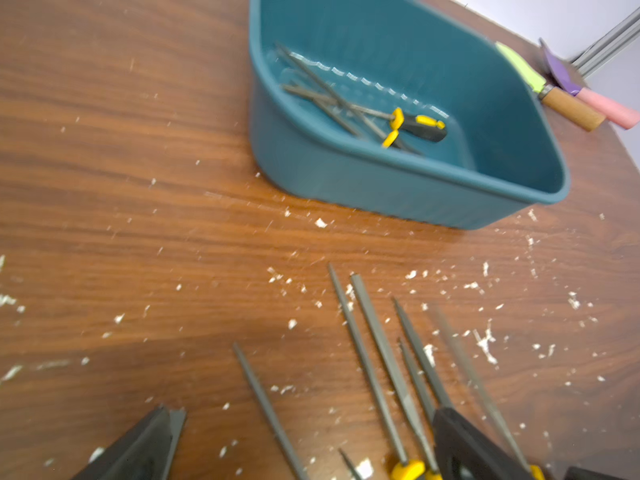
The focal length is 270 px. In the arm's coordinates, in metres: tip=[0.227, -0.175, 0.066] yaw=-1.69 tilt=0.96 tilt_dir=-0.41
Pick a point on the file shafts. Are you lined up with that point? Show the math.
File shafts: pixel (387, 352)
Where the gripper would land, going straight down: (262, 407)
Error right in the image ~ 0.079 m
Error up in the image ~ 0.029 m
Image right, in the arm's axes = (cos(yaw), sin(yaw)) = (cos(-1.69), sin(-1.69)) = (-0.119, -0.993)
Image up, in the arm's axes = (-sin(yaw), cos(yaw)) = (0.993, -0.119)
Move = error right * image right + error up * image up = 0.079 * (-0.119, -0.993) + 0.029 * (0.993, -0.119) = (0.019, -0.082) m
Goal = tip + move = (0.227, -0.175) + (0.019, -0.082) = (0.246, -0.257) m
Length of the move = sqrt(0.019**2 + (-0.082)**2) = 0.084 m
Lined up (within 0.02 m)? 0.084 >= 0.02, so no
